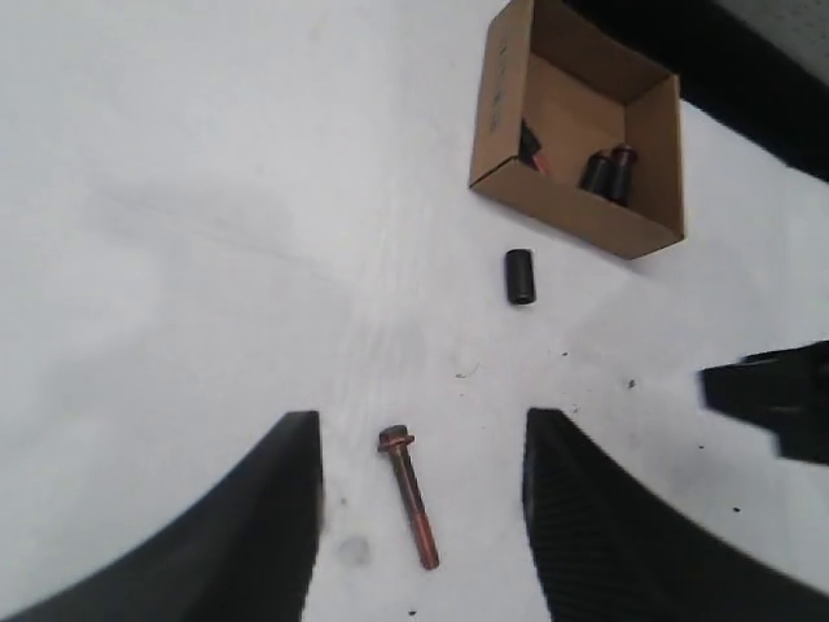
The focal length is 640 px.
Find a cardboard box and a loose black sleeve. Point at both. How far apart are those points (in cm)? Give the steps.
Cardboard box: pixel (577, 220), depth ≈ 44.2 cm
Loose black sleeve: pixel (518, 275), depth ≈ 40.7 cm
Gap in the image plane ≈ 6.0 cm
Depth gap = 44.2 - 40.7 = 3.5 cm
Distance = sqrt(gap in the image plane^2 + depth gap^2) = sqrt(6.0^2 + 3.5^2) = 6.9 cm
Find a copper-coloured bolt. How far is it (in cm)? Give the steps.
Position in the image: (411, 498)
Edges: (392, 427), (420, 561)
Size in pixels = sqrt((420 - 392)^2 + (561 - 427)^2) = 137 px
Actual size ≈ 6.9 cm
Distance from the camera = focal length * actual size / size in pixels = 640 * 6.9 / 137 = 32.2 cm
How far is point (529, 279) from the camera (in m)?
0.408
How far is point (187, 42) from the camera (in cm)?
35.8
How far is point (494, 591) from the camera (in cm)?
34.6
